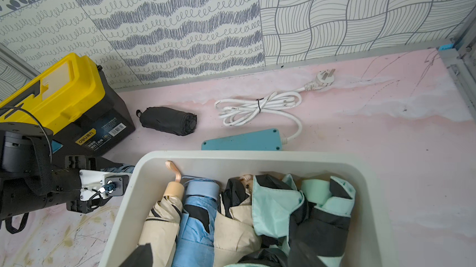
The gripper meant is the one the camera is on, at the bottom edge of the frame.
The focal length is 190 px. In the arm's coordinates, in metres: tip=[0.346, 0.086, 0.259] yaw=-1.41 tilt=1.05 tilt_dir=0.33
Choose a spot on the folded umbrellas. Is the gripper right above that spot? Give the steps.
Folded umbrellas: pixel (162, 229)
Going straight down, the gripper lands at: (252, 264)
Gap right in the picture ≈ -0.113 m
Gap up in the picture ≈ 0.036 m
Picture right, in the arm's axes = (cos(yaw), sin(yaw)) = (cos(-1.41), sin(-1.41)) = (0.160, -0.987)
Picture up, in the arm's axes = (-sin(yaw), cos(yaw)) = (0.987, 0.160)
Move = gap right × picture right + gap up × picture up = -0.113 × (0.160, -0.987) + 0.036 × (0.987, 0.160) = (0.017, 0.117) m
New position = tip + move = (0.346, 0.086) + (0.017, 0.117) = (0.363, 0.203) m
Length of the move = √(0.017² + 0.117²) = 0.118 m
Lined up (within 0.02 m)? 0.118 ≥ 0.02, so no
